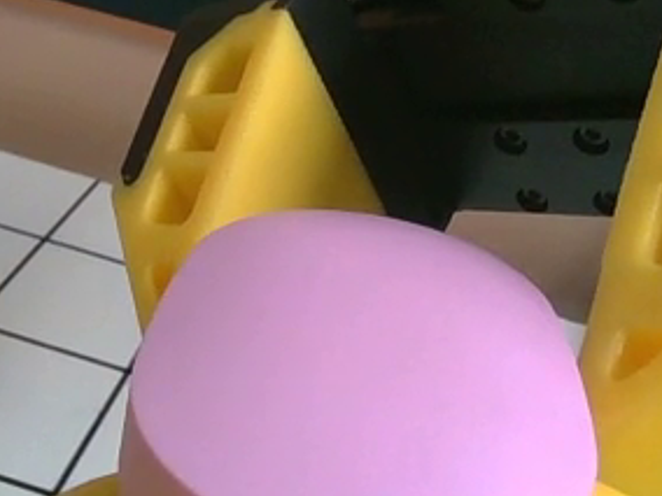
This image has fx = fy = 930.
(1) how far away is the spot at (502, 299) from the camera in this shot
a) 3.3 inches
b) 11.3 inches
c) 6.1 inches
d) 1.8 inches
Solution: a) 3.3 inches
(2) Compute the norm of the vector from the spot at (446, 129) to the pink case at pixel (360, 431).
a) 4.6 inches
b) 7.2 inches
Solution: a) 4.6 inches
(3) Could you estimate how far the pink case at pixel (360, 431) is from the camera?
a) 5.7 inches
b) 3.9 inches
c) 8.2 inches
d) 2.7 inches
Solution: d) 2.7 inches
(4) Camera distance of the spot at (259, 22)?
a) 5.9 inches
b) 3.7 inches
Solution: a) 5.9 inches
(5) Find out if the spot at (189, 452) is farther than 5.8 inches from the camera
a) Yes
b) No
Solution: b) No
